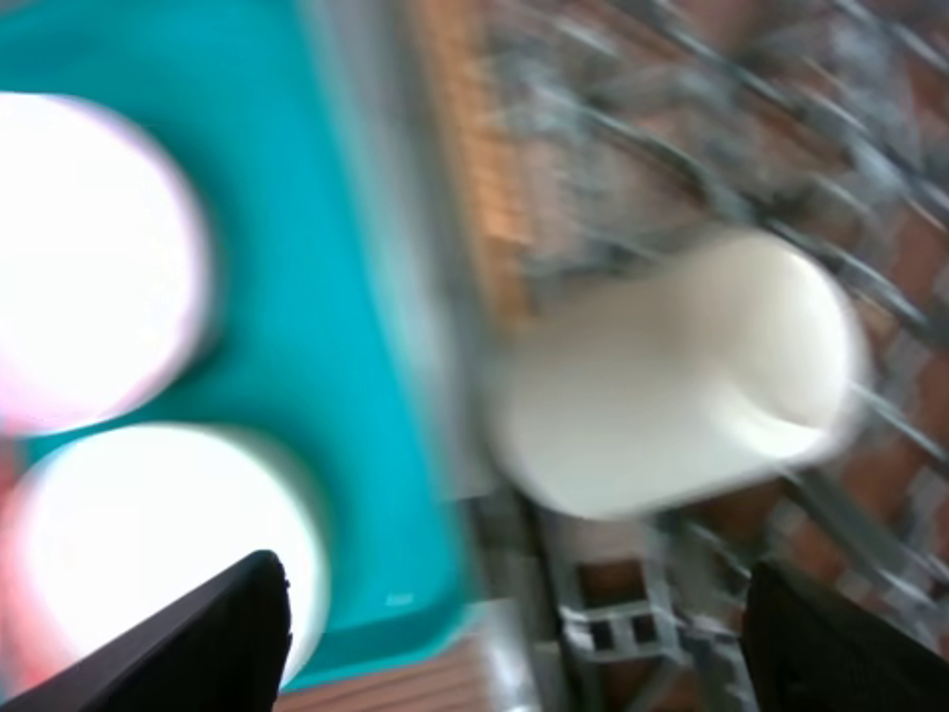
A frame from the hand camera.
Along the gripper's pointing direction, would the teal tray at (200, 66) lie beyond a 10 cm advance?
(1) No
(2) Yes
(2)
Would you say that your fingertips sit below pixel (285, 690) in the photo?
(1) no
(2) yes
(1)
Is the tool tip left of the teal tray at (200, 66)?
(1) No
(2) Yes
(1)
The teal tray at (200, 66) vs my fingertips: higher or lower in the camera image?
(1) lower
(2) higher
(2)
